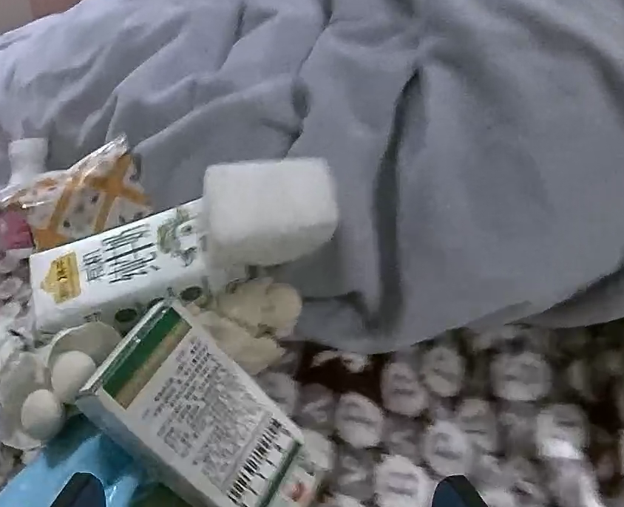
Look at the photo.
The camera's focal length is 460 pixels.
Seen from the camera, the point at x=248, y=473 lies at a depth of 6.2 inches.
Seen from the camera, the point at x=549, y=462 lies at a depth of 6.9 inches.
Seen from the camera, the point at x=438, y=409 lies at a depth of 8.5 inches.
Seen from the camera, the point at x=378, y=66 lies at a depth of 9.0 inches.
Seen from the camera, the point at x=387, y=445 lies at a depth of 8.0 inches.
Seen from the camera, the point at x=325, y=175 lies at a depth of 8.1 inches.
